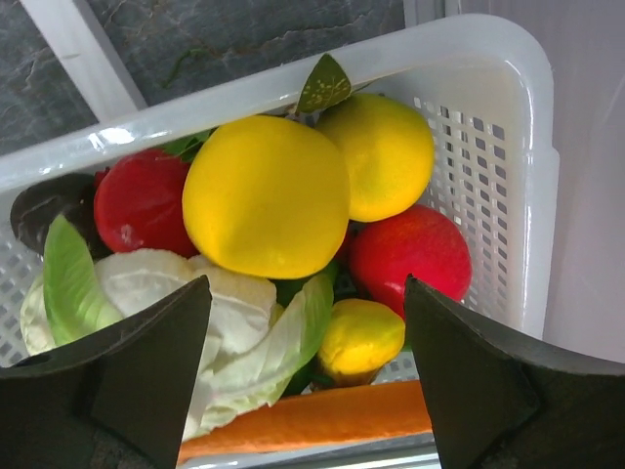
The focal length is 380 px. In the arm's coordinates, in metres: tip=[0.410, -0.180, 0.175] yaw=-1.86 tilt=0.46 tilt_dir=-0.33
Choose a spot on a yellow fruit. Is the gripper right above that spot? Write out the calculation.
Yellow fruit: at (266, 194)
Spot straight below the gripper: (305, 266)
Gap right in the picture ~ -0.015 m
Gap up in the picture ~ 0.033 m
Picture right, in the arm's axes = (cos(yaw), sin(yaw)) = (cos(-1.86), sin(-1.86)) = (-0.285, -0.958)
Picture up, in the arm's axes = (-sin(yaw), cos(yaw)) = (0.958, -0.285)
Move = gap right * picture right + gap up * picture up = -0.015 * (-0.285, -0.958) + 0.033 * (0.958, -0.285) = (0.036, 0.005) m
New position = tip + move = (0.410, -0.180) + (0.036, 0.005) = (0.446, -0.175) m
Distance to move = sqrt(0.036**2 + 0.005**2) = 0.036 m
Lined up (within 0.02 m)? 0.036 >= 0.02, so no
